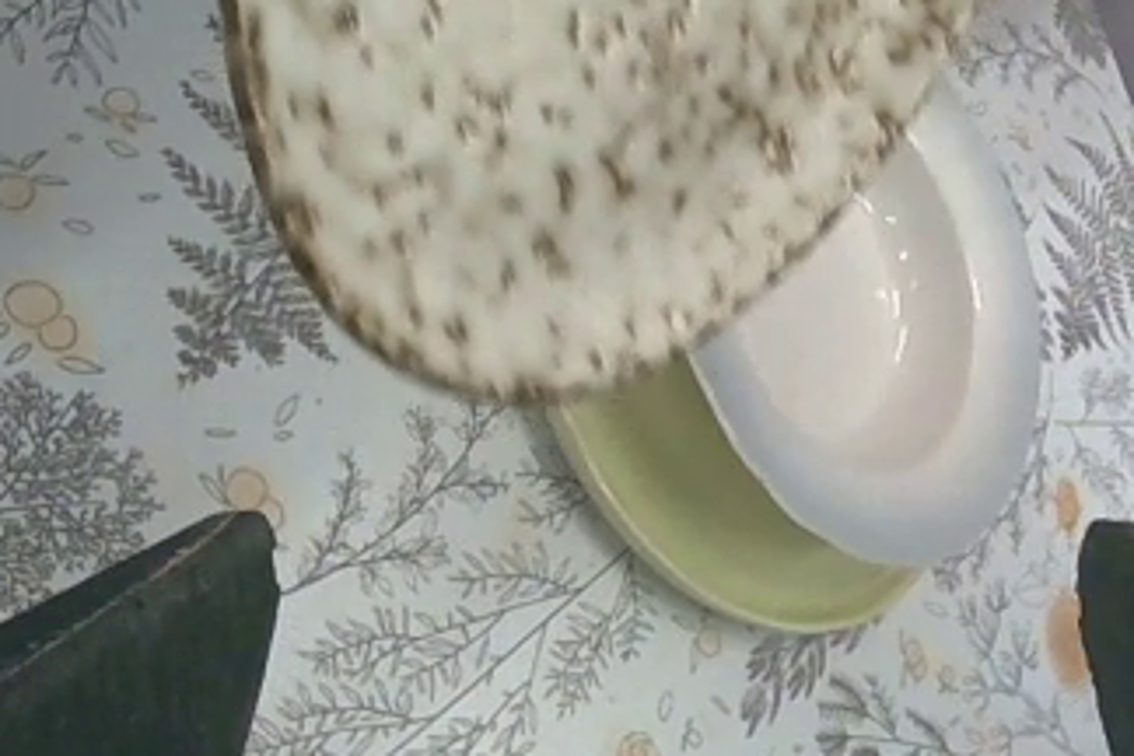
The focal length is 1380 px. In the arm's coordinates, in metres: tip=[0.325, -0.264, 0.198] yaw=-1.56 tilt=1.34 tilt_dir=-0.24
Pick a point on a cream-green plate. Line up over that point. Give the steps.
Cream-green plate: pixel (680, 495)
Where the gripper would land: (27, 694)
Gap right in the image ≈ 0.165 m
Gap up in the image ≈ 0.071 m
Image right, in the arm's axes = (cos(yaw), sin(yaw)) = (cos(-1.56), sin(-1.56)) = (0.011, -1.000)
Image up, in the arm's axes = (-sin(yaw), cos(yaw)) = (1.000, 0.011)
Move = gap right × image right + gap up × image up = 0.165 × (0.011, -1.000) + 0.071 × (1.000, 0.011) = (0.073, -0.164) m
Target = tip + move = (0.325, -0.264) + (0.073, -0.164) = (0.398, -0.428) m
Distance to move = √(0.073² + (-0.164)²) = 0.180 m
Lined up before moving (within 0.02 m)? 0.180 ≥ 0.02, so no
